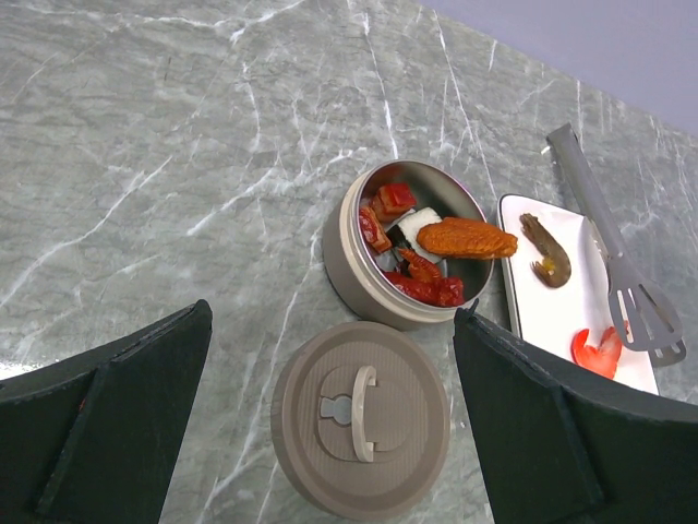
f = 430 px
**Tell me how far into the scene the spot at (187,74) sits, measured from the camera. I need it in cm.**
31.2 centimeters.

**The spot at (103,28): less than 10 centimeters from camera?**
No.

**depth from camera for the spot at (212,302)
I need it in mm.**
260 millimeters.

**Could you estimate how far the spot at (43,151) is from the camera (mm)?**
249 millimeters.

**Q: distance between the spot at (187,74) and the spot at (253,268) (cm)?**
15.6 centimeters.

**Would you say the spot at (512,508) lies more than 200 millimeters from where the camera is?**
No.

